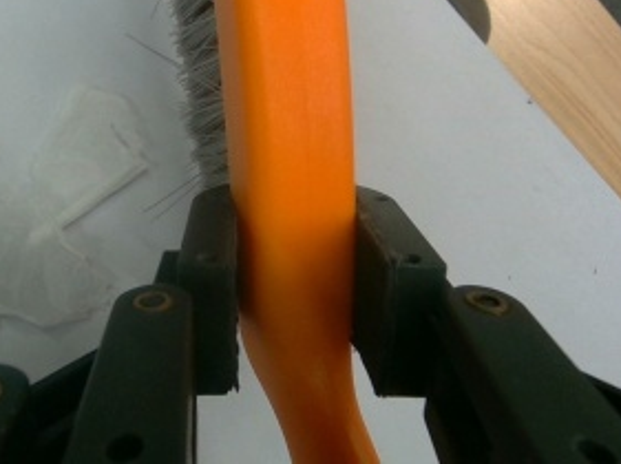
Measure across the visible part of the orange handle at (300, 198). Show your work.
Real size ≈ 2.2 cm
Edges: (237, 203), (353, 194)
Size in pixels = sqrt((353 - 237)^2 + (203 - 194)^2) = 116 px
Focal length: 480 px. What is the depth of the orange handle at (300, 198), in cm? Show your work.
Distance from the camera = focal length * real size / size in pixels = 480 * 2.2 / 116 = 9.1 cm
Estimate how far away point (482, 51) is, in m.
0.216
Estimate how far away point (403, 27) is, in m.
0.206
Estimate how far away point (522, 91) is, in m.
0.221
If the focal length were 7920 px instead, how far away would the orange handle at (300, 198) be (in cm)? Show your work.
Distance from the camera = focal length * real size / size in pixels = 7920 * 2.2 / 116 = 150.2 cm
